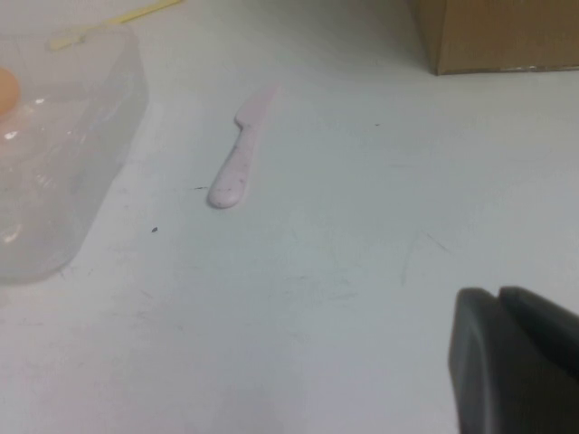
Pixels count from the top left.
Prompt: How far is the box @ (72, 155) from where the picture was taken, in mm?
Response: Roughly 339 mm.

Prompt: At what distance from the camera does the spot at (346, 284) appear, in mm?
Response: Roughly 293 mm.

Prompt: What's the distance to the spot at (149, 311) from the camera position, in mm?
Response: Roughly 293 mm.

Prompt: need distance the spot at (216, 306) to the box @ (72, 155)
Answer in mm.
Response: Roughly 137 mm.

Prompt: How far back from the lens is the spot at (524, 51), in mm?
Response: Roughly 436 mm.

Prompt: Order the spot at (504, 74) and the spot at (442, 216) by distance to the camera: which is closest?
Response: The spot at (442, 216).

Prompt: Tell me if the spot at (216, 306) is beyond 130 mm from the camera.
Response: Yep.

Prompt: What depth would a depth sensor at the camera report for the spot at (349, 346), in mm?
Response: Roughly 261 mm.

